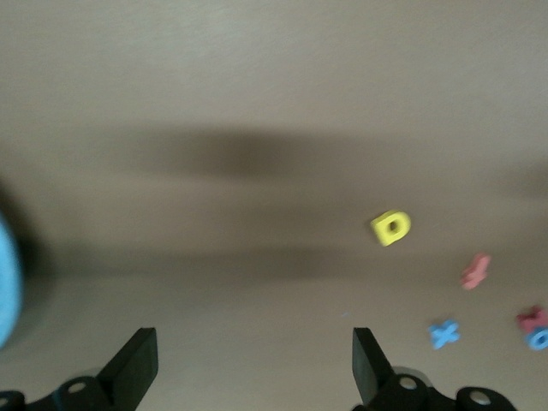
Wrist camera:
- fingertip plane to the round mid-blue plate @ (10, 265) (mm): 46
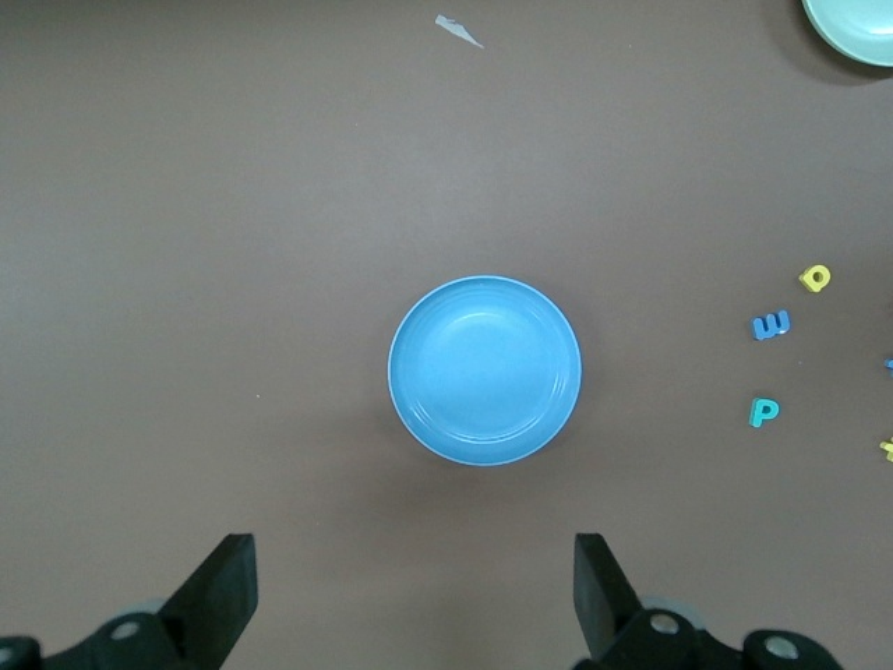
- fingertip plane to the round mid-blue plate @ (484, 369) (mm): 408
